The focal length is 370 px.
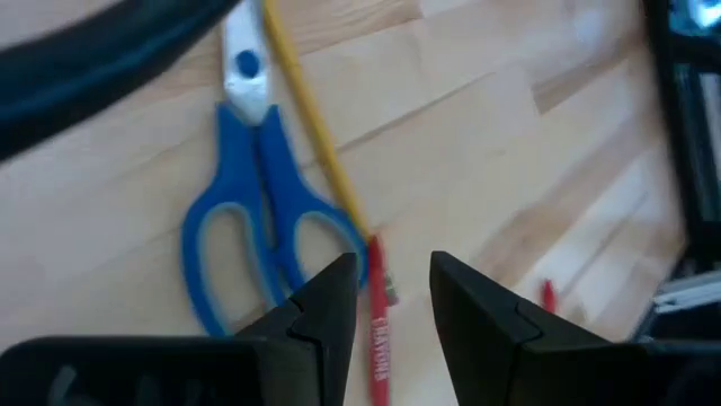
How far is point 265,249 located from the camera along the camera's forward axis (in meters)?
0.151

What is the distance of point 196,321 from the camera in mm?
139

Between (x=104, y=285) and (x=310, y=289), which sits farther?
(x=104, y=285)

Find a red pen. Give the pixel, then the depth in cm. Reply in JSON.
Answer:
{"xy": [379, 319], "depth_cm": 18.3}

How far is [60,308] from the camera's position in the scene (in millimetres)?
117

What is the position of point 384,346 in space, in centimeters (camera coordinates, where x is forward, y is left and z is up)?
(18.5, -1.1, -7.1)

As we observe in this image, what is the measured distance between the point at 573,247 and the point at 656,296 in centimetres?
17.8

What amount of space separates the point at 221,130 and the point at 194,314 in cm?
7.1

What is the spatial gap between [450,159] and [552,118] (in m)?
0.115

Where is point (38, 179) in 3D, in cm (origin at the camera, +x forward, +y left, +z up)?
(11.4, 10.2, 0.9)

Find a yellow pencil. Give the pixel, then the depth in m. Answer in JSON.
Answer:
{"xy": [313, 133], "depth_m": 0.166}

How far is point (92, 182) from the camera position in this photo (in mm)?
121

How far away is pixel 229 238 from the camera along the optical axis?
5.72 inches

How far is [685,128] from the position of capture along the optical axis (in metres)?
0.377

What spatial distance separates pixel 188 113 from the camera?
5.42 inches

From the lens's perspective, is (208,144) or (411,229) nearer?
(208,144)

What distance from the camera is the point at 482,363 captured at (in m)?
0.071

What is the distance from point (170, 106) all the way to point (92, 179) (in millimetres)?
37

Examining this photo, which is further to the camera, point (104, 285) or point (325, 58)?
point (325, 58)

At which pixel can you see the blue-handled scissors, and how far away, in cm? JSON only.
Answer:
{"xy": [258, 214], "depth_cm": 15.0}
